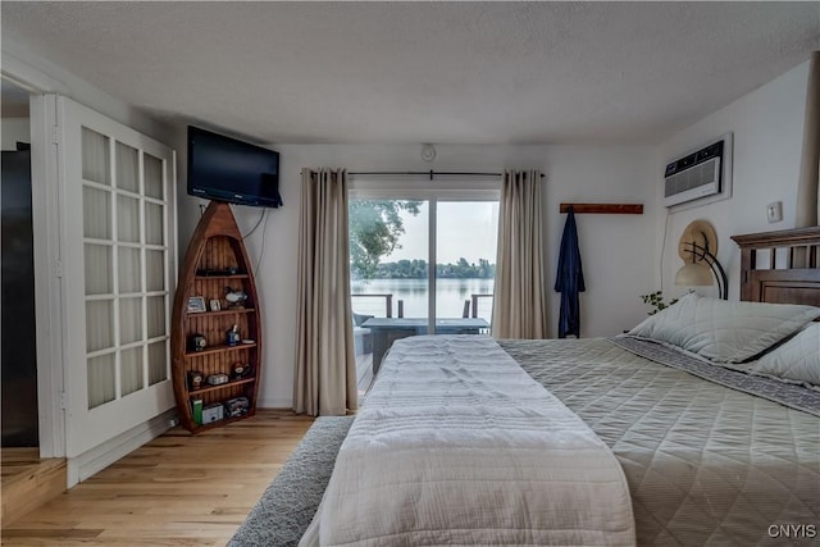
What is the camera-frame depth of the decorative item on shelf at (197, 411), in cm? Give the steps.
Edges: (197, 399), (197, 424)
Physical span across the view ≈ 20.2 cm
Span in the image = 424 - 399 = 25 px
Focal length ≈ 390 px
Distance from the camera = focal length · physical span / span in the image = 390 · 20.2 / 25 = 315.1 cm
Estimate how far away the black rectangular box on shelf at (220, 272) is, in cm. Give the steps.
Edges: (196, 272), (239, 271)
Physical span across the view ≈ 35.6 cm
Span in the image = √((239 - 196)² + (272 - 271)²) = 43 px
Distance from the camera = focal length · physical span / span in the image = 390 · 35.6 / 43 = 322.9 cm
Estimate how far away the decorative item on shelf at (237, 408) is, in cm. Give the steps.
Edges: (224, 407), (250, 407)
Physical span across the view ≈ 21.3 cm
Span in the image = 250 - 224 = 26 px
Distance from the camera = focal length · physical span / span in the image = 390 · 21.3 / 26 = 319.5 cm
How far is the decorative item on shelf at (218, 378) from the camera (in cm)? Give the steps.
Edges: (205, 381), (229, 377)
Physical span across the view ≈ 19.5 cm
Span in the image = √((229 - 205)² + (381 - 377)²) = 24 px
Distance from the camera = focal length · physical span / span in the image = 390 · 19.5 / 24 = 316.9 cm
